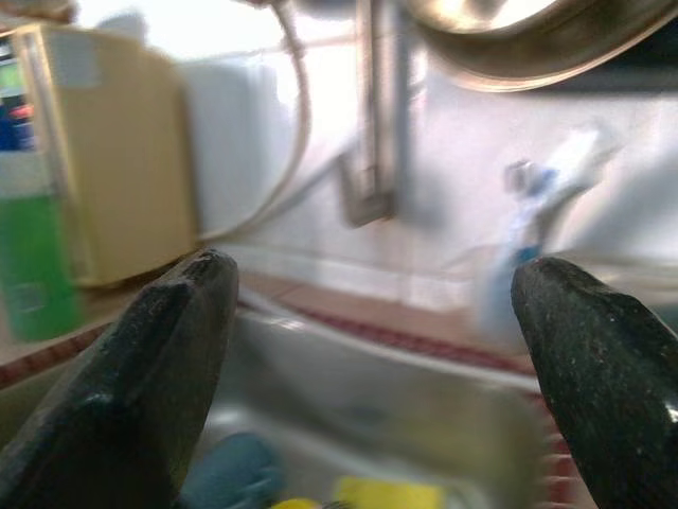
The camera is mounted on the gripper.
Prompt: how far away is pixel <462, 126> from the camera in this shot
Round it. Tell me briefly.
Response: The depth of pixel <462, 126> is 0.40 meters.

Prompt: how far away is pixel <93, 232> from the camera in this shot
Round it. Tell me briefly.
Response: The depth of pixel <93, 232> is 0.46 meters.

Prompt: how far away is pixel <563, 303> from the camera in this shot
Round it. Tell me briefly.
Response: The depth of pixel <563, 303> is 0.08 meters.

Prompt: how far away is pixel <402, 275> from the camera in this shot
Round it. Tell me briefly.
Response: The depth of pixel <402, 275> is 0.46 meters.

